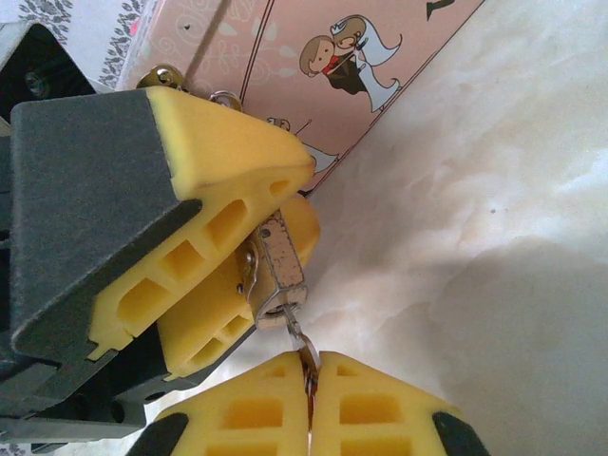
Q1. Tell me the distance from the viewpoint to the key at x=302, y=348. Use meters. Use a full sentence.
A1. The distance from the camera to the key at x=302, y=348 is 0.090 m.

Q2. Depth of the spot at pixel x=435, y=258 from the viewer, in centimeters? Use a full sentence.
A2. In this image, the depth of the spot at pixel x=435, y=258 is roughly 10.8 cm.

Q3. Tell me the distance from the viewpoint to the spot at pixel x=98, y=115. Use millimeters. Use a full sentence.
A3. Seen from the camera, the spot at pixel x=98, y=115 lies at a depth of 81 mm.

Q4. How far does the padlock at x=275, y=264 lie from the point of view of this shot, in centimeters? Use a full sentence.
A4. The estimated depth of the padlock at x=275, y=264 from the camera is 9.0 cm.

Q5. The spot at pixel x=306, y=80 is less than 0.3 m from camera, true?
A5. yes

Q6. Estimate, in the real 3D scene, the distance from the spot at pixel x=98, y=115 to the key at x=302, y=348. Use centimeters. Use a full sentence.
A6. The Euclidean distance from the spot at pixel x=98, y=115 to the key at x=302, y=348 measures 7.0 cm.

